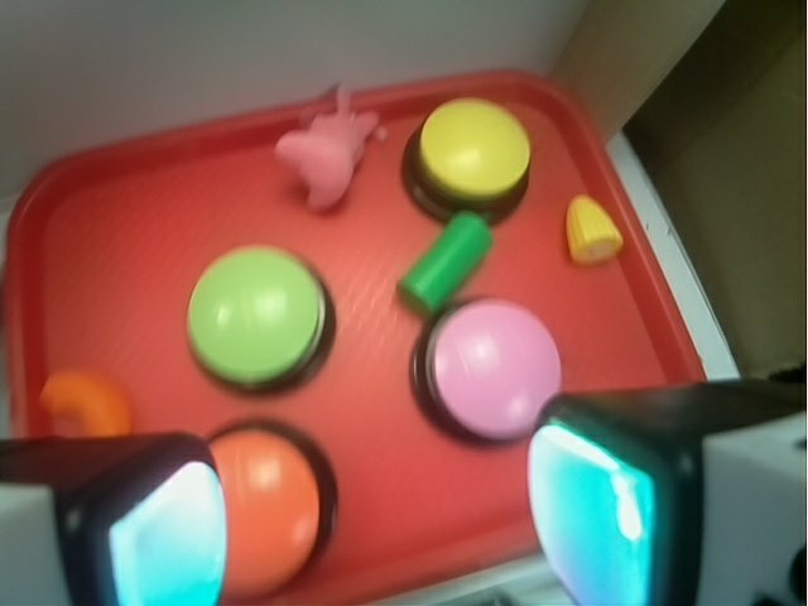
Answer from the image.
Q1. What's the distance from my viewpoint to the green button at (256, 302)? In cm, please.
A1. In camera coordinates, the green button at (256, 302) has a depth of 22.9 centimetres.

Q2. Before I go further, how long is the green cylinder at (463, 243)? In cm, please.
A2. The maximum extent of the green cylinder at (463, 243) is roughly 6.8 centimetres.

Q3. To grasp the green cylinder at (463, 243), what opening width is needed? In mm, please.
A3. A gripper closing on the green cylinder at (463, 243) needs an opening of about 28 millimetres.

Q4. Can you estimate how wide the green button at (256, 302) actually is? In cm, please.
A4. The true width of the green button at (256, 302) is 7.2 centimetres.

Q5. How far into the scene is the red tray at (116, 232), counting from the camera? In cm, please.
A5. The camera sees the red tray at (116, 232) at a depth of 26.7 centimetres.

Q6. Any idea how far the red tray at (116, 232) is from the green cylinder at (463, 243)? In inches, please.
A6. Measured point to point, the red tray at (116, 232) and the green cylinder at (463, 243) are 8.9 inches apart.

